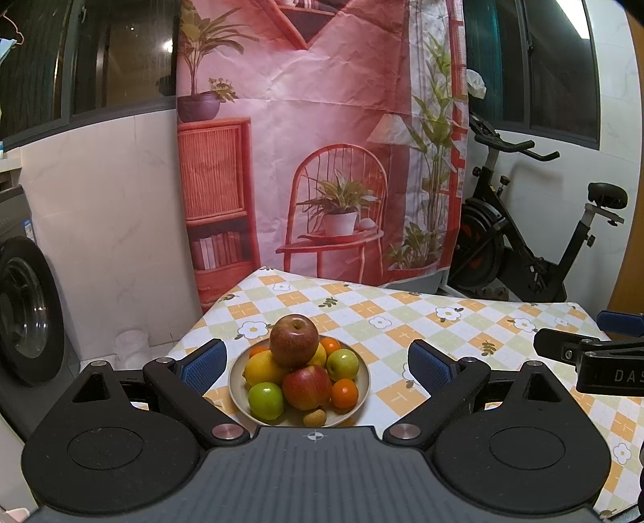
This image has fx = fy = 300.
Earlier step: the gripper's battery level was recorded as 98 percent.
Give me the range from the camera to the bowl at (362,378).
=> 0.403 meters.
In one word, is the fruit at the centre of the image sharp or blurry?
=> Sharp.
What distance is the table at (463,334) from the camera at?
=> 0.518 meters.
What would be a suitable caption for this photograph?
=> A robotic gripper faces a bowl of assorted fruit on a checked tablecloth, with a pink printed backdrop behind it.
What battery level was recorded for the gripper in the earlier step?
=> The gripper's battery level was recorded as 98 percent.
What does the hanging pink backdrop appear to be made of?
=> The backdrop appears to be made of thin, creased printed fabric.
